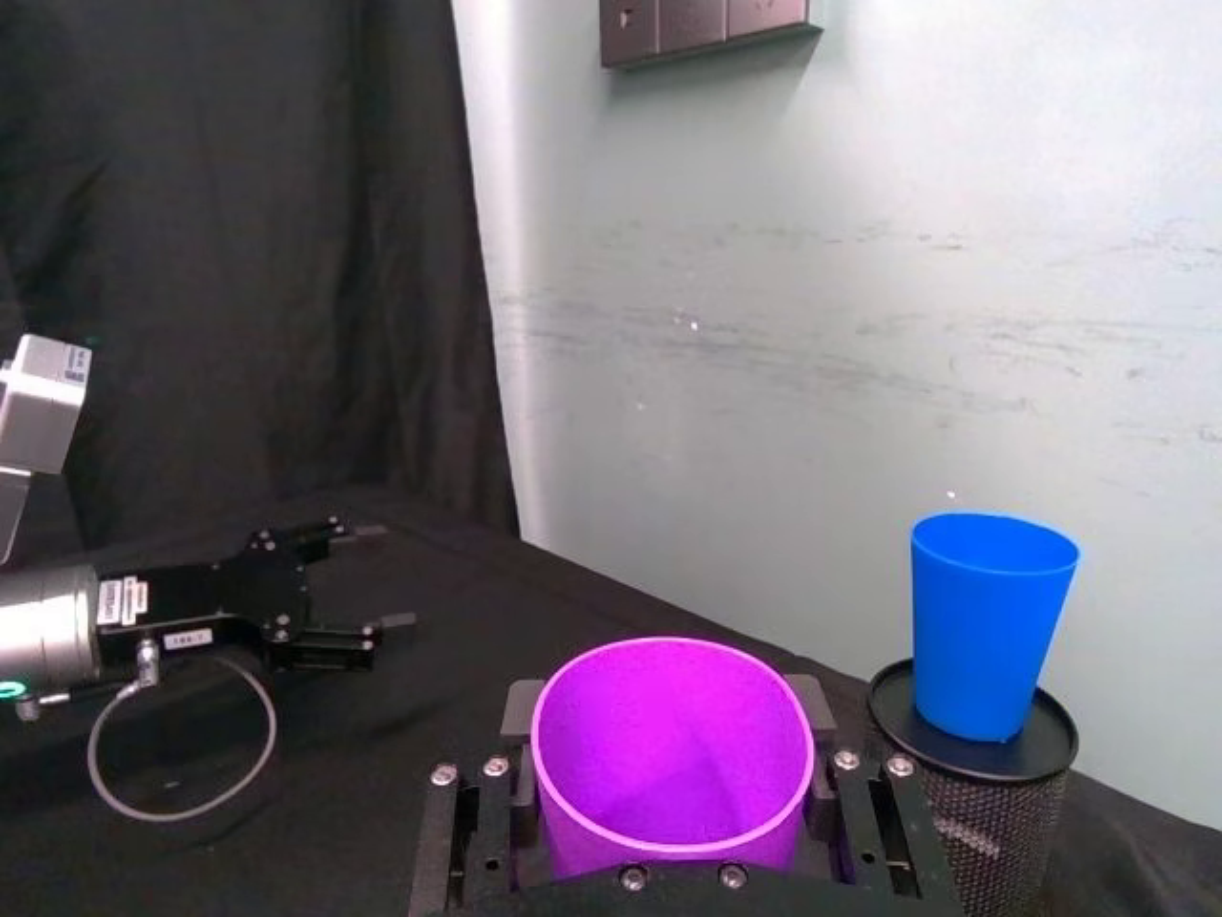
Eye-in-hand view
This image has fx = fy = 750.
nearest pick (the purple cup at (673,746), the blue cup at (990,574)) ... The purple cup.
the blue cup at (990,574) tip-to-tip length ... 97mm.
